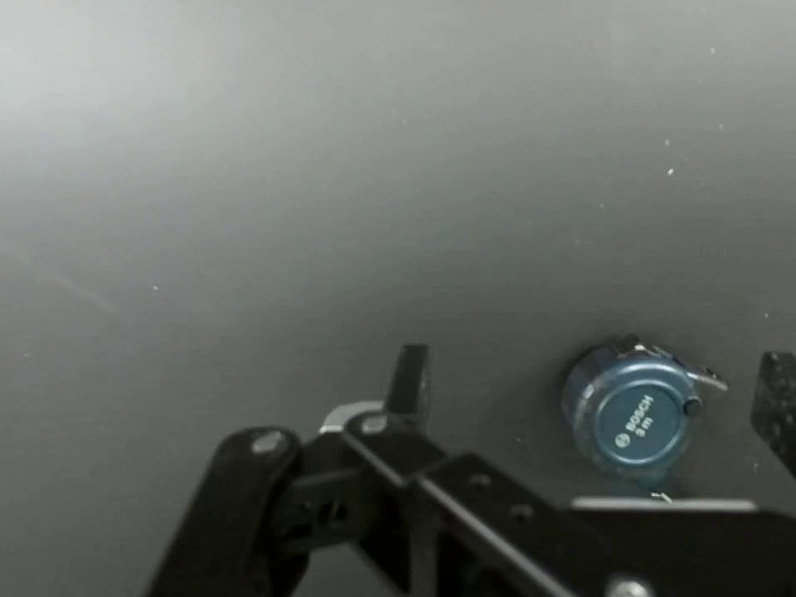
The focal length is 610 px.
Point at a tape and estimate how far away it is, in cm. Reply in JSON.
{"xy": [639, 419], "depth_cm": 26.9}
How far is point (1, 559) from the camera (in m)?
0.312
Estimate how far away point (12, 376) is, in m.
0.287
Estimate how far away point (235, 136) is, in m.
0.264
